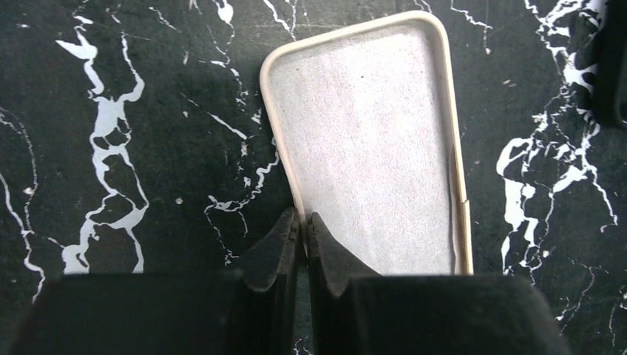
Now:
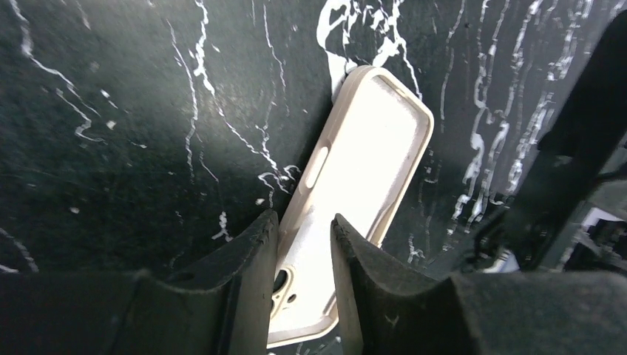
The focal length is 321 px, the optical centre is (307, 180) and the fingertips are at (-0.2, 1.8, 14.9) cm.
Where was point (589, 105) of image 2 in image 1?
out of view
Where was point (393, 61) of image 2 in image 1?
[579, 185]
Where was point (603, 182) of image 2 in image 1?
out of view
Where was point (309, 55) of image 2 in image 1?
[487, 181]
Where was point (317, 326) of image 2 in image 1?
out of view
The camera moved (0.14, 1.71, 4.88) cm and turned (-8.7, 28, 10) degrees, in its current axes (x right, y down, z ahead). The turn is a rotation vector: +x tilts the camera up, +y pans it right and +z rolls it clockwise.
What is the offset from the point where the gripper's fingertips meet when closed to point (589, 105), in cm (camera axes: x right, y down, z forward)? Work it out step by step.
Same point in image 1: out of view, so can't triangulate
Estimated depth: about 16.6 cm
Right of the camera: about 14.8 cm
Down from the camera: about -4.0 cm
From the fingertips = (right, down, depth) - fingertips = (14.8, -4.0, 16.6) - (-0.2, 1.8, 14.9) = (15.0, -5.8, 1.7) cm
Is that point where the fingertips would close? no
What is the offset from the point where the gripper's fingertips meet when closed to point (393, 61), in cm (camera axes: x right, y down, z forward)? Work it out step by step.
Same point in image 1: (579, 185)
Lens distortion: small
Corrected for the turn = (579, 185) rotated by (8.7, -28, -10) degrees = (373, 114)
Parallax in y = 114 - 61 = 53 px
Pixels from centre = 114 - 180 = -66 px
Depth = (focal length * move down - pixels from centre * move ahead) / parallax = (321 * 1.71 - (-66) * 4.88) / 53 = (548.91 - (-322.08)) / 53 = 870.99 / 53 = 16.4 cm
Right of the camera = (x - centre x) * depth / focal length = (393 - 307) * 16.4 / 321 = 4.4 cm
Down from the camera = (y - centre y) * depth / focal length = (61 - 180) * 16.4 / 321 = -6.1 cm
From the fingertips = (right, down, depth) - fingertips = (4.4, -6.1, 16.4) - (-0.2, 1.8, 14.9) = (4.6, -7.9, 1.5) cm
Is that point where the fingertips would close? no
